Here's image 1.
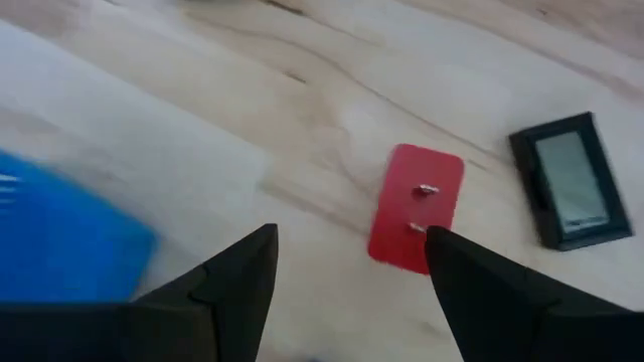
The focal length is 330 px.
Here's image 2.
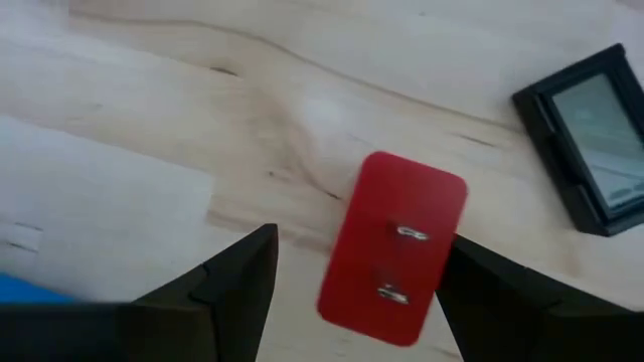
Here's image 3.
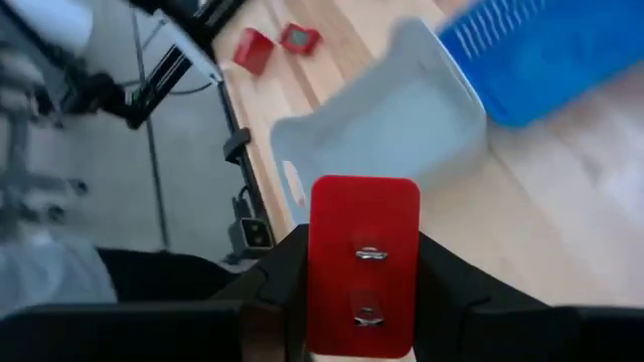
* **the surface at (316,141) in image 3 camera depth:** 41.3 centimeters
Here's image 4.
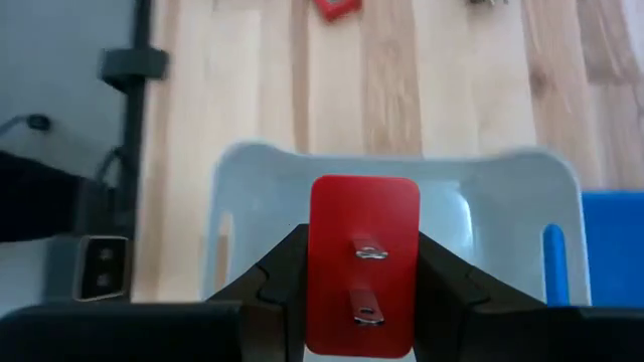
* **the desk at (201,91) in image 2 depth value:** 14.4 centimeters
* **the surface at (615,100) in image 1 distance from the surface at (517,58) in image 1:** 5.5 centimeters
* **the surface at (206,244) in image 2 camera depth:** 14.3 centimeters
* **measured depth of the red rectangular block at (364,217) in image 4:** 8.1 centimeters
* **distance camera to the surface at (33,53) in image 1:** 20.3 centimeters
